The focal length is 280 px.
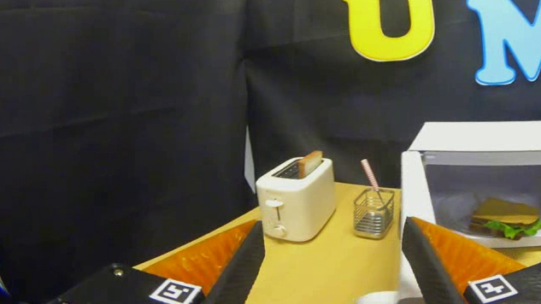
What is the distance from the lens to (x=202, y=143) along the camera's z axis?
0.97 meters

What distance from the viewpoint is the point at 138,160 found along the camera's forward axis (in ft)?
2.64

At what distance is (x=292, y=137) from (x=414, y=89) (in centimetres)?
47.3

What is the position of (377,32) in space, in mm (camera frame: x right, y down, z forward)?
(310, -412, 722)

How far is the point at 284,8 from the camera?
905 mm

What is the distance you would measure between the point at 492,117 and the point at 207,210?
0.99 meters

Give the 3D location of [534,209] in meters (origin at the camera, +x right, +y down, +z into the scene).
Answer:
(0.469, 0.152, 0.337)

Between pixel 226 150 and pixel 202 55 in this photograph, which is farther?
pixel 226 150

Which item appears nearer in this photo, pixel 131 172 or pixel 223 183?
pixel 131 172

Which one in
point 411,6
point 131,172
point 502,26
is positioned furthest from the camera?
point 131,172

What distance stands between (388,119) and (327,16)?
17.57 inches

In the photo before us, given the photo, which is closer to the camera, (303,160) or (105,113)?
(303,160)

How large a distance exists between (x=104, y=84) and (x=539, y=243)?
3.645 feet

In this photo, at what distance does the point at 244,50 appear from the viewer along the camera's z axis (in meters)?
1.03

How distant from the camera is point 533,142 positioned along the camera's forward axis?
30.4 cm

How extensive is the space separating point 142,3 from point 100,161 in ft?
1.81

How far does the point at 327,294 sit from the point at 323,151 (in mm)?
615

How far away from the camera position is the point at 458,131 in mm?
457

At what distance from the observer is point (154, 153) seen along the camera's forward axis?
840mm

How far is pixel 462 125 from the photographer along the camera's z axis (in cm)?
50.4

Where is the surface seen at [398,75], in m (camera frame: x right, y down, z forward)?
(0.367, -0.251, 0.720)

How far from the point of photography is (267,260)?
21.14 inches

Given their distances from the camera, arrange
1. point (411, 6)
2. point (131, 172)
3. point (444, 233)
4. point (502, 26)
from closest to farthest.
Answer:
point (444, 233)
point (502, 26)
point (411, 6)
point (131, 172)
